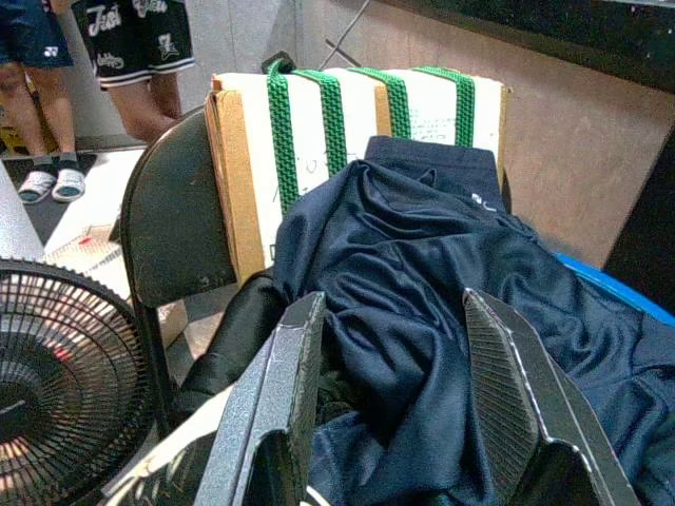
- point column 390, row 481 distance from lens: 17.0 cm
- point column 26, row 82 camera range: 143.6 cm
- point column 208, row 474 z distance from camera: 6.2 cm
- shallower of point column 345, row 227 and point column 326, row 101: Point column 345, row 227
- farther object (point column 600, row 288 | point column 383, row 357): Point column 600, row 288
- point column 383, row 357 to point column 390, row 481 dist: 5.5 cm
